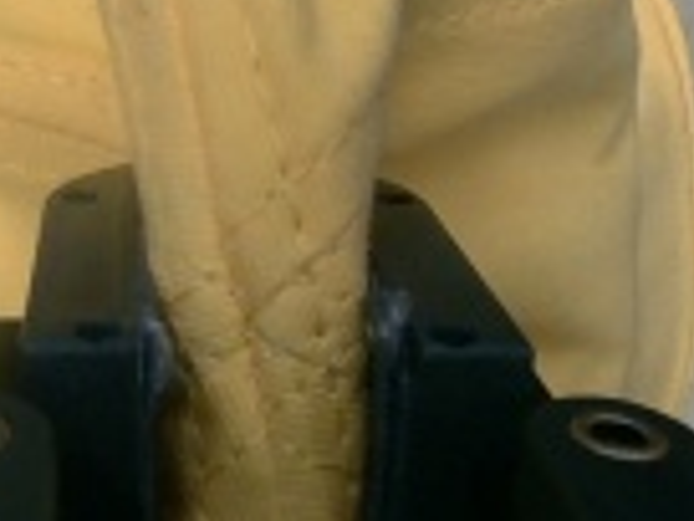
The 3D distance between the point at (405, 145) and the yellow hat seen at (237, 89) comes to 0.046 m.
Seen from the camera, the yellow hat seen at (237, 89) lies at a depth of 0.082 m.
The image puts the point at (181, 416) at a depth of 0.086 m.
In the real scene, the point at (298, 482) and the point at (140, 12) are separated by 0.037 m, point to point.
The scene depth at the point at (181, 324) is 0.084 m.
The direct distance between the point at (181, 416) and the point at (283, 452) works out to 0.008 m.
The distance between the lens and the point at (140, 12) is 0.080 m.
